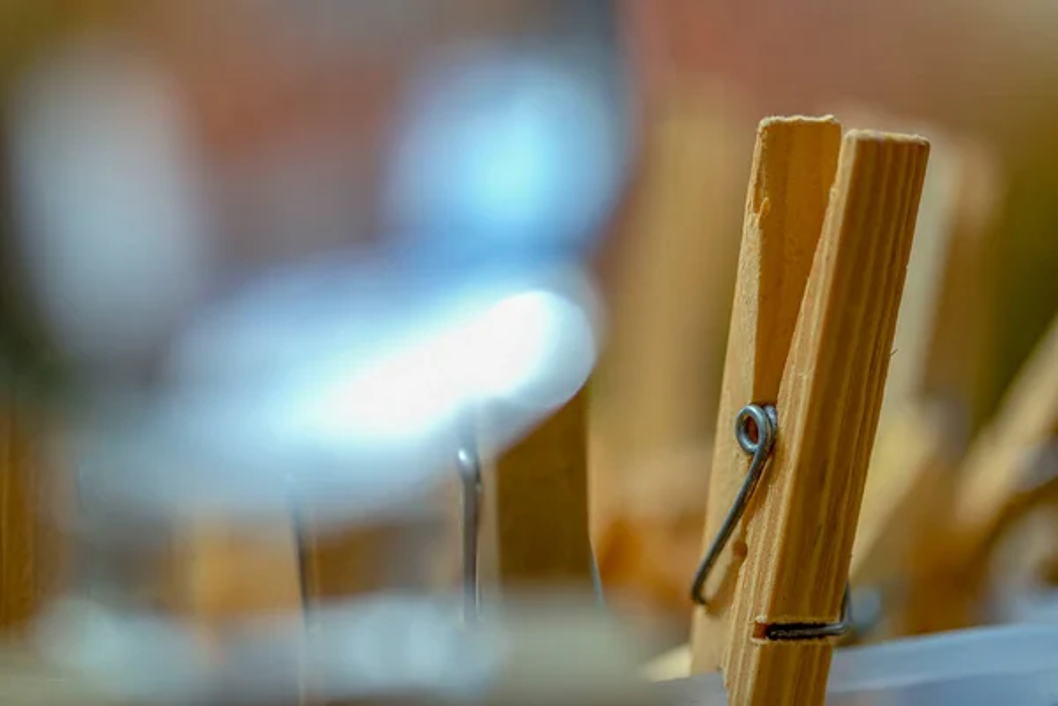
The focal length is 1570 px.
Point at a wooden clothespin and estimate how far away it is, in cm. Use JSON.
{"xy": [799, 399], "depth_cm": 17.3}
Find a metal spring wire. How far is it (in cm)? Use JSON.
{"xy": [737, 510], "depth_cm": 18.9}
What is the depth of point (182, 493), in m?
0.280
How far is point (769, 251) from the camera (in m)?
0.182
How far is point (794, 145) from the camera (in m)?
0.181
